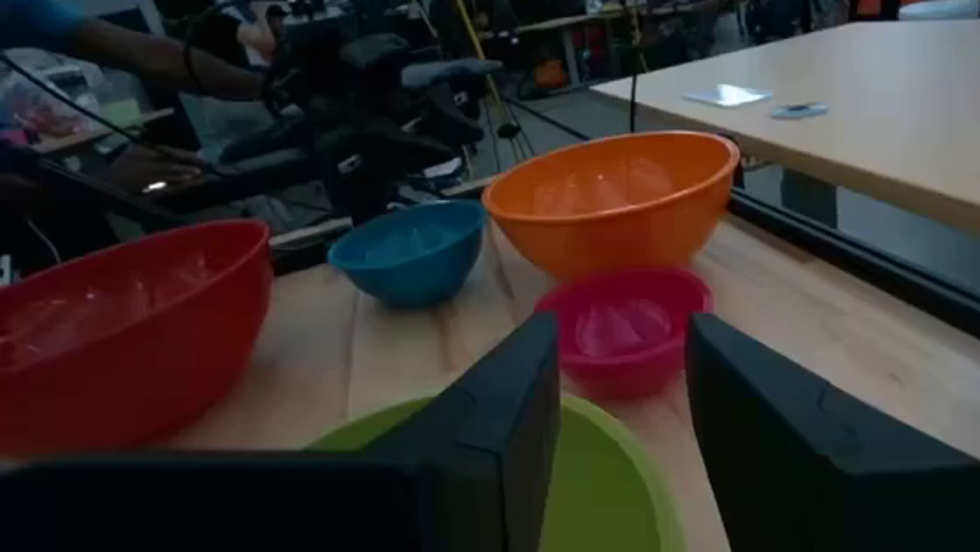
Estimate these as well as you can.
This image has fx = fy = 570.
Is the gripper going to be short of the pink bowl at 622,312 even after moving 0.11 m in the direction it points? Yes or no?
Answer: yes
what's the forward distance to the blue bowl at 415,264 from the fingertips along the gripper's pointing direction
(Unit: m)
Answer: Close to 0.357 m.
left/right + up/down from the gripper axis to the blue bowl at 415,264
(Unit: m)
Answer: You'd move 0.142 m to the left and 0.140 m down.
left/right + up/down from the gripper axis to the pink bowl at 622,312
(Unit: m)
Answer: To line the gripper up with the pink bowl at 622,312 in its own frame, it should move 0.029 m to the right and 0.137 m down.
